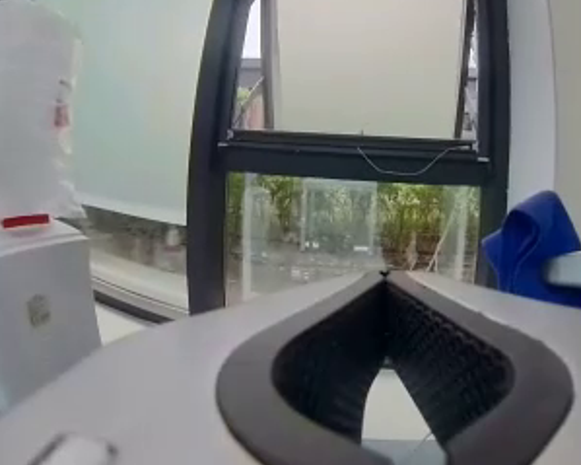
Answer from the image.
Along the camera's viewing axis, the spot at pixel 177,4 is 38.1 inches out.
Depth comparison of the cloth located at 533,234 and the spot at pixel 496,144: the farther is the spot at pixel 496,144.
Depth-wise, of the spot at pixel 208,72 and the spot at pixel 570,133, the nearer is the spot at pixel 570,133.
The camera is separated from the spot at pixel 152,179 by 45.6 inches.
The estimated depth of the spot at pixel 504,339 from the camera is 2.4 inches.
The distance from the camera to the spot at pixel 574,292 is 6.8 inches.
